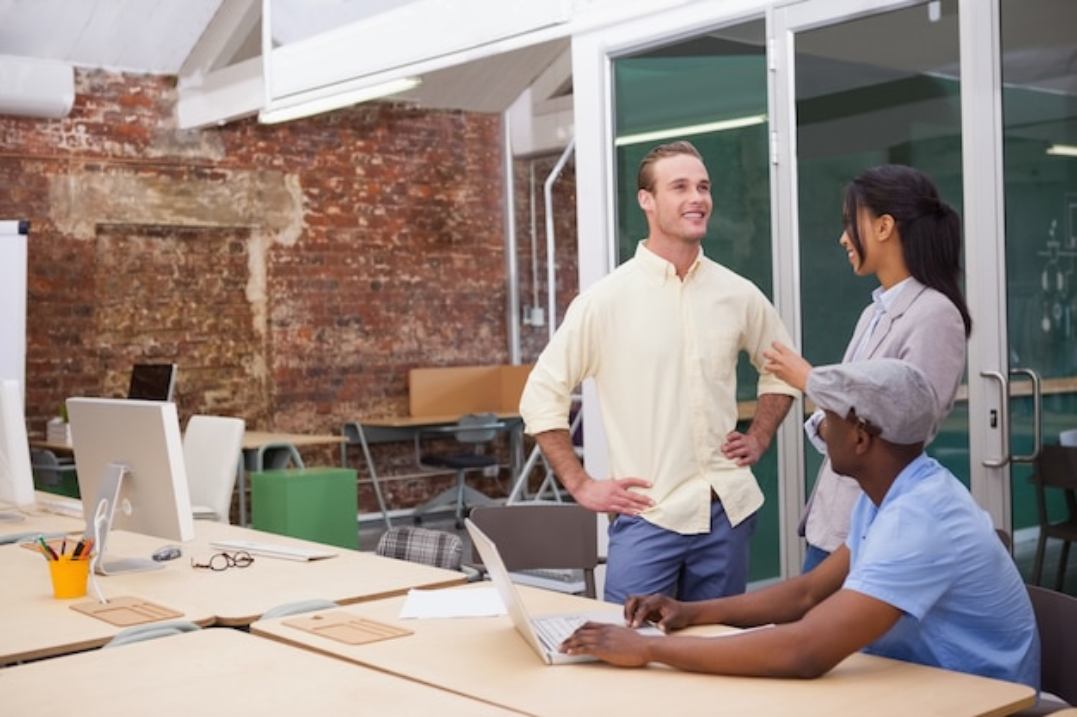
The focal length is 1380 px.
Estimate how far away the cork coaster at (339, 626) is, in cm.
287.1
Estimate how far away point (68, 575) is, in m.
3.38
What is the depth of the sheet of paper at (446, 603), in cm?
308.0
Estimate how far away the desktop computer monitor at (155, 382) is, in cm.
804.7
